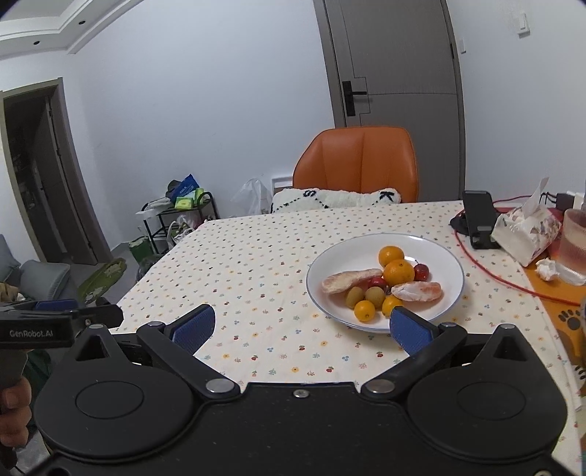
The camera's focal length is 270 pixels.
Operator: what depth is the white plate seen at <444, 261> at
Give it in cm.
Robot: 34.0 cm
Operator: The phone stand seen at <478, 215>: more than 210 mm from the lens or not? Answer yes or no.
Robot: Yes
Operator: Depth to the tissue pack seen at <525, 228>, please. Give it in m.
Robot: 0.315 m
